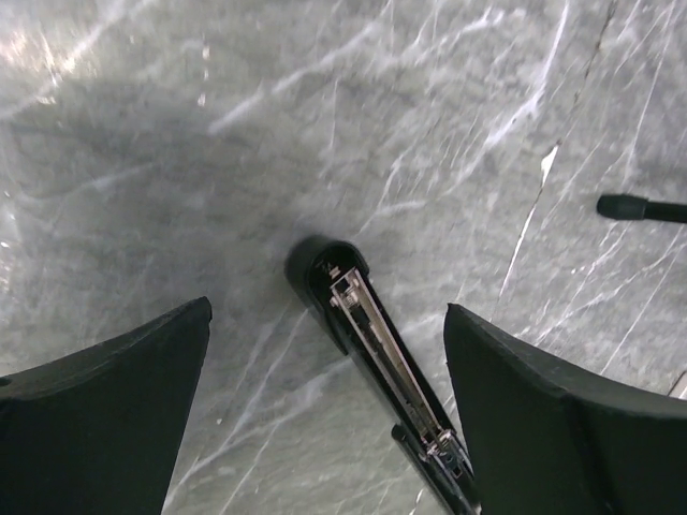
Question: How far into the scene is the spot at <38, 308>, counting from the camera in centimetres?
Answer: 14 centimetres

Question: The spot at <503, 227> is how far from the camera in centimetres?
Answer: 25 centimetres

Question: Which is more close to camera, the spot at <649, 156> or the spot at <527, 28>?
Answer: The spot at <527, 28>

Question: Between the spot at <374, 190> and the spot at <592, 309>, how much farther out is the latter in centimetres?
Answer: 13 centimetres

Question: What is the distance between the camera and the spot at <71, 392> in centimetres?
Answer: 7 centimetres

Question: I want to know how far the spot at <374, 190> is from the spot at <649, 156>. (in centimetres)
Answer: 24 centimetres

